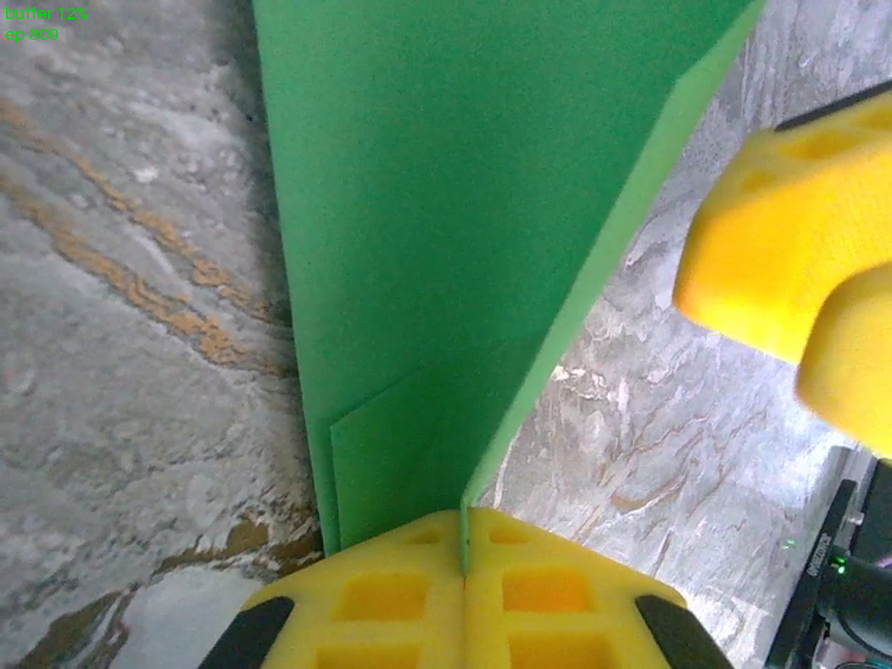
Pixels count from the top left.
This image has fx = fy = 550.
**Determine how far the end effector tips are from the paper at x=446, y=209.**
Approximately 55 mm

